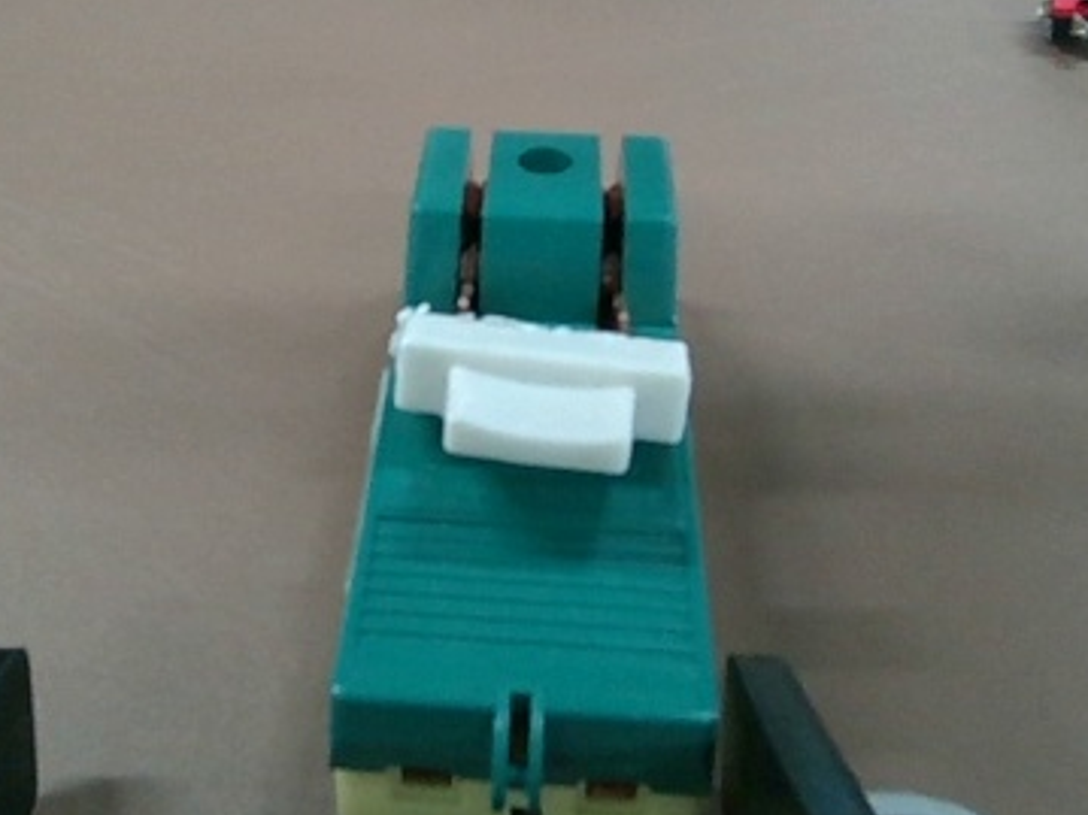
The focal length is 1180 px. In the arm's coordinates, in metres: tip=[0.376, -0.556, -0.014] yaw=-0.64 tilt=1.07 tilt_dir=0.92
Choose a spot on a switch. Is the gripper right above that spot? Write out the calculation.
Switch: at (528, 555)
Going straight down, the gripper lands at: (378, 720)
Offset right in the picture ≈ 0.020 m
Offset up in the picture ≈ -0.003 m
Picture right, in the arm's axes = (cos(yaw), sin(yaw)) = (cos(-0.64), sin(-0.64)) = (0.802, -0.597)
Picture up, in the arm's axes = (-sin(yaw), cos(yaw)) = (0.597, 0.802)
Move = offset right × picture right + offset up × picture up = 0.020 × (0.802, -0.597) + (-0.003) × (0.597, 0.802) = (0.014, -0.014) m
New position = tip + move = (0.376, -0.556) + (0.014, -0.014) = (0.390, -0.570) m
Distance to move = √(0.014² + (-0.014)²) = 0.01980 m
Lined up (within 0.02 m)? 0.01980 < 0.02, so yes
